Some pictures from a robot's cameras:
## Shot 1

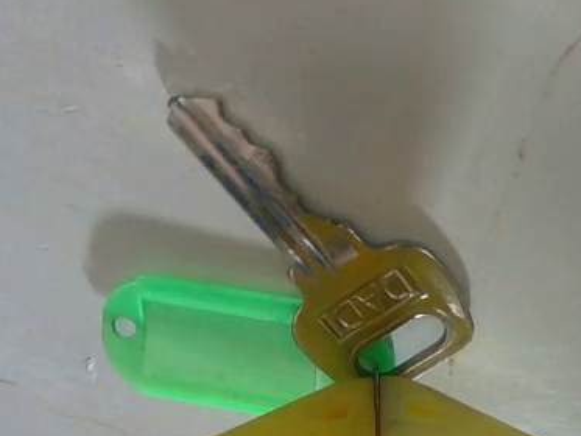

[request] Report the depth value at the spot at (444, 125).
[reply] 7.5 centimetres
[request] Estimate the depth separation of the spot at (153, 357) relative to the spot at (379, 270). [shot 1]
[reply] 2.2 centimetres
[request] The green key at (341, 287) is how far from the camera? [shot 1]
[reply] 8.7 centimetres
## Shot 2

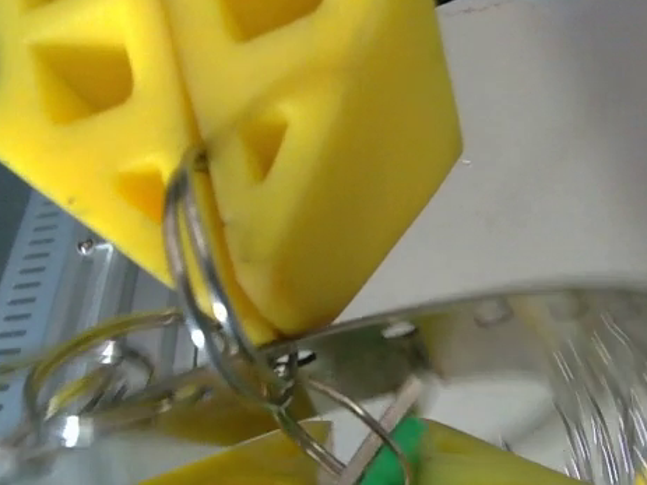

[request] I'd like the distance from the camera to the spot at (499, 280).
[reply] 29.2 centimetres
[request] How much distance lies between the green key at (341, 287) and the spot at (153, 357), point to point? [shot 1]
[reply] 3.9 centimetres
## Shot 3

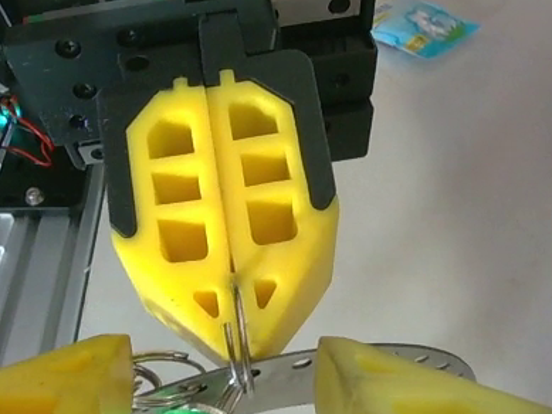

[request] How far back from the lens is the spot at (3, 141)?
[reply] 42.7 centimetres
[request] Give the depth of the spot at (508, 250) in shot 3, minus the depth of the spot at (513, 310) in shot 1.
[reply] 31.3 centimetres
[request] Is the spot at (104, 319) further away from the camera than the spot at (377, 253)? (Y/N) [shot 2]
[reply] Y
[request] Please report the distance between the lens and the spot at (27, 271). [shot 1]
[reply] 10.7 centimetres
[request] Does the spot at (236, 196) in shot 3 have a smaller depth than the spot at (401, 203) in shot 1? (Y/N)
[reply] N
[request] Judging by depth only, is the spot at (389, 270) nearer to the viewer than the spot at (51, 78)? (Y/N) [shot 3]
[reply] N
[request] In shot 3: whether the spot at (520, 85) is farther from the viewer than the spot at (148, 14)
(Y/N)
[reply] Y
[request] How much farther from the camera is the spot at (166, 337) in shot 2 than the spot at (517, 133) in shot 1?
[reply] 23.5 centimetres
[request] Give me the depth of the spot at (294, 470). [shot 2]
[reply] 7.3 centimetres
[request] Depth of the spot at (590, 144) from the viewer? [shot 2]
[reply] 33.5 centimetres
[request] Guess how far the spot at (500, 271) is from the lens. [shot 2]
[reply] 29.5 centimetres
